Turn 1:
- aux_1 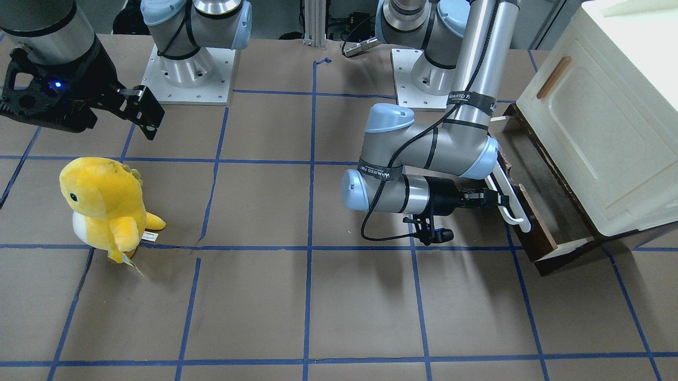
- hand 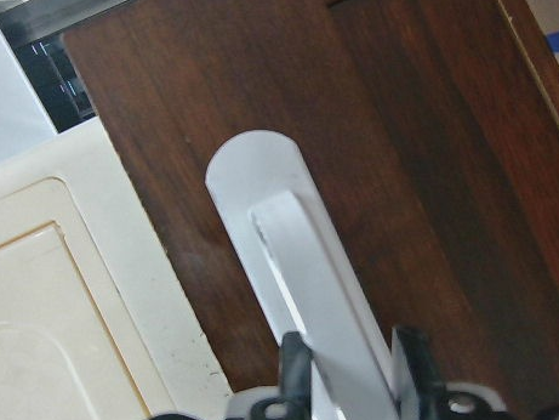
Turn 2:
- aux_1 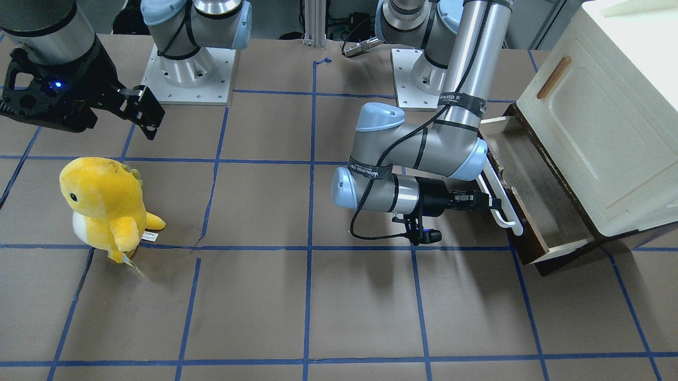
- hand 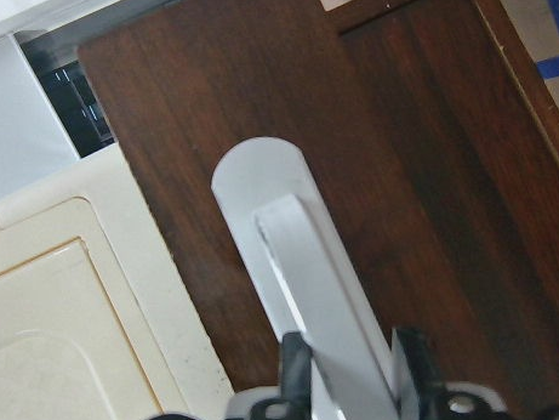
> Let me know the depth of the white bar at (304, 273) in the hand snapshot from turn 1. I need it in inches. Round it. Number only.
6
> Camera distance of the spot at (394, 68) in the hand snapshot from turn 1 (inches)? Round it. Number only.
10
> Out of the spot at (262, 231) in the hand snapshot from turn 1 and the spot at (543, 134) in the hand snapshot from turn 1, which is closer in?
spot at (262, 231) in the hand snapshot from turn 1
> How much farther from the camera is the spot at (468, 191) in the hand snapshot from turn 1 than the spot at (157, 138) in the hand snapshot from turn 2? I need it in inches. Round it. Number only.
3
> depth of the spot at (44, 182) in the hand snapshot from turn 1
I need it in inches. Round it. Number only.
10
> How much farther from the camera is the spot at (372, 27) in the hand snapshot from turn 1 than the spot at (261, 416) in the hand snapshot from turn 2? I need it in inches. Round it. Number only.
6
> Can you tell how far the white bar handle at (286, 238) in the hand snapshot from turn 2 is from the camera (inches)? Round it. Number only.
6
